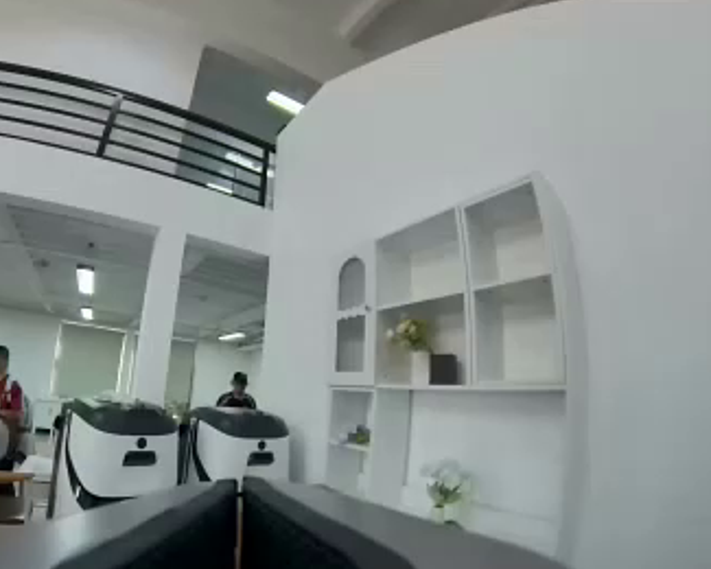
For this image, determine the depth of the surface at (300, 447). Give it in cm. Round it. It's roughly 186 cm from the lens.
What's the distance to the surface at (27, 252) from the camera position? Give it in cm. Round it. I'd estimate 228 cm.
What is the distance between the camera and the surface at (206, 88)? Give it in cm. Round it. Close to 348 cm.
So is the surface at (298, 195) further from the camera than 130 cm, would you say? Yes.
